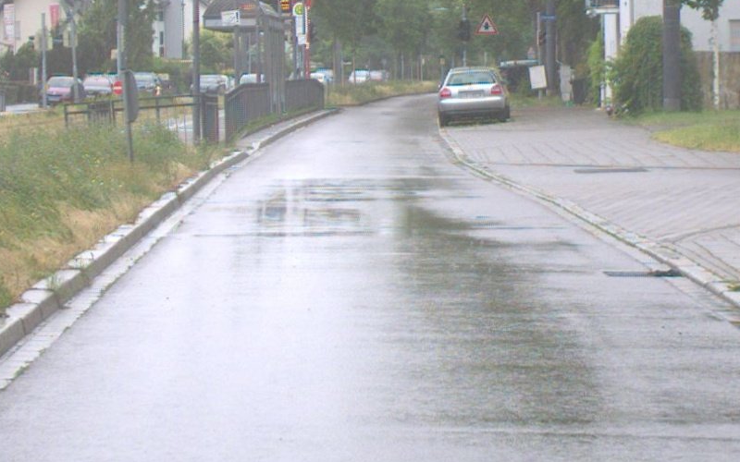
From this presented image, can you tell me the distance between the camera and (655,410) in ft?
46.3

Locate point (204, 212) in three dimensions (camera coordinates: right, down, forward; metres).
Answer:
(-1.63, -0.18, 31.26)

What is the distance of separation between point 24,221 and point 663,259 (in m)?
4.89

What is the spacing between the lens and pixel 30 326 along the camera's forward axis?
16555 millimetres

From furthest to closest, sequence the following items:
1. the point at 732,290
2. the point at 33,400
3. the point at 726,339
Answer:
the point at 732,290 > the point at 726,339 > the point at 33,400

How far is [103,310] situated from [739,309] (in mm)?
3855

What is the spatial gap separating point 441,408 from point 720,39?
6617 centimetres

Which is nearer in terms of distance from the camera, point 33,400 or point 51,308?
point 33,400

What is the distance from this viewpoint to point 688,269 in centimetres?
2273

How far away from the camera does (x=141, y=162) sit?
110 feet

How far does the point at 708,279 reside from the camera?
72.4ft

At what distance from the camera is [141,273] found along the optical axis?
22381mm

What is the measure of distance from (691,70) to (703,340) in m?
58.0

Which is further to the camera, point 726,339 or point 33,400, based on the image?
point 726,339

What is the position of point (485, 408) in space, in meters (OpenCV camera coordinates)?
(0.50, 0.77, 13.86)

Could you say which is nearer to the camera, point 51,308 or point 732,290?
point 51,308

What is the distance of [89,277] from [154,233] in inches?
253

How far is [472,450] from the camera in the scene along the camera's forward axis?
1220cm

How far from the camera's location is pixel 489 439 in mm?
12804

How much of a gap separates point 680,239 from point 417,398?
11.8m

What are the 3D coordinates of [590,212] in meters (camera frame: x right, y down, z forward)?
(2.17, -0.17, 31.09)

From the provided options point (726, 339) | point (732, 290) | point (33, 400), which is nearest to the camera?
point (33, 400)

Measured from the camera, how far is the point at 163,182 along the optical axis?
3328cm
